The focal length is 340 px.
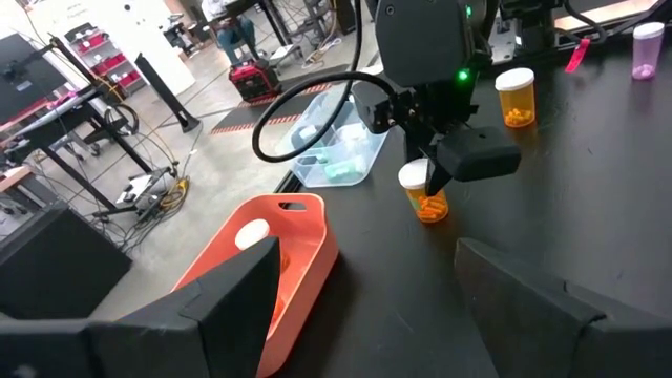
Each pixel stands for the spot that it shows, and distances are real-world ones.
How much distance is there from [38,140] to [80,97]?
0.424m

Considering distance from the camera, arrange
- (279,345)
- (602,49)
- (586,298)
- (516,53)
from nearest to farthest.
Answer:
(586,298) < (279,345) < (602,49) < (516,53)

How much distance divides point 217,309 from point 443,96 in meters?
0.277

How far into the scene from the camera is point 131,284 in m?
2.167

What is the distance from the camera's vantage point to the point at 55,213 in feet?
6.641

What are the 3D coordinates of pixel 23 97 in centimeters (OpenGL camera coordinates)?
(-220.9, 66.5, -235.7)

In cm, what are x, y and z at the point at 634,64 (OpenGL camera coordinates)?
(38.2, 16.5, -43.5)

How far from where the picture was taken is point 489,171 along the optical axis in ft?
0.882

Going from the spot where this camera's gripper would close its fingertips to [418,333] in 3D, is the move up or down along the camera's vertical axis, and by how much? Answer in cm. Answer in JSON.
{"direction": "down", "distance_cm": 11.1}

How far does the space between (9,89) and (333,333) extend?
309.1 centimetres

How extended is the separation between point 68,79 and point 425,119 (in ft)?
10.505

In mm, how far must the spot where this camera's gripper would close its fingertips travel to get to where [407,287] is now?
263

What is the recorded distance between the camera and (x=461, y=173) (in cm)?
26.3

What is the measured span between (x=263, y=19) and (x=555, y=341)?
534.8 centimetres

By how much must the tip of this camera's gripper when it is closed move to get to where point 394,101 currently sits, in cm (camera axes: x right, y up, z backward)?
(3.6, 9.5, -17.5)

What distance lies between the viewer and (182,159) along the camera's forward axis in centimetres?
356.1

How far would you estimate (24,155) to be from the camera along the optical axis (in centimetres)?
240.6

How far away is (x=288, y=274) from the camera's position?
43.7 cm

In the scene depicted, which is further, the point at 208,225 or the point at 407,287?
the point at 208,225

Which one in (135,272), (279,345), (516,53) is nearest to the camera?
(279,345)

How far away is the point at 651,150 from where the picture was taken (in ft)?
1.155

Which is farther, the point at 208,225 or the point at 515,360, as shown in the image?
the point at 208,225

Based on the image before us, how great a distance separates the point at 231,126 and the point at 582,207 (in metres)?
3.659

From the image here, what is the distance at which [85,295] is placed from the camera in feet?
6.870

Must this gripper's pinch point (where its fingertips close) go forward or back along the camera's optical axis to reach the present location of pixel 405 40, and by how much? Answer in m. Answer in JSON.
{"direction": "forward", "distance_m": 0.113}

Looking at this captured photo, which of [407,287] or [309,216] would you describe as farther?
[309,216]

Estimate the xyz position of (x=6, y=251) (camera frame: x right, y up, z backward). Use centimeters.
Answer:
(-182.7, -32.7, -185.2)
